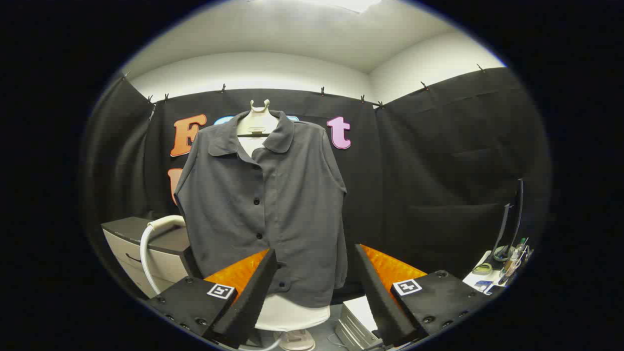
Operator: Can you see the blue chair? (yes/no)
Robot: no
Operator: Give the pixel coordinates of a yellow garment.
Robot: I can't find the yellow garment in this picture.
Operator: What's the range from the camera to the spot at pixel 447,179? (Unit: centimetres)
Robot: I'd say 75.6 cm.
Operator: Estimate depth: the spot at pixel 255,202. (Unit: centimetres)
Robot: 37.6 cm from the camera.
